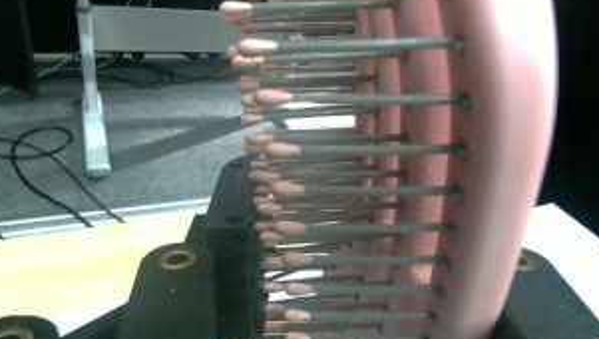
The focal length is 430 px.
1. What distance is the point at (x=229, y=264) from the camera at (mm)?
81 mm
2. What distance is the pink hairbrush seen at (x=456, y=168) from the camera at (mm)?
58 mm
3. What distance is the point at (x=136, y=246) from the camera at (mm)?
359 mm
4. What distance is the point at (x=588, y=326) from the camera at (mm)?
62 mm
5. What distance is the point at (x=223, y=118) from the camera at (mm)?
1680 mm
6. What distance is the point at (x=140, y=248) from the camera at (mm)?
357 mm
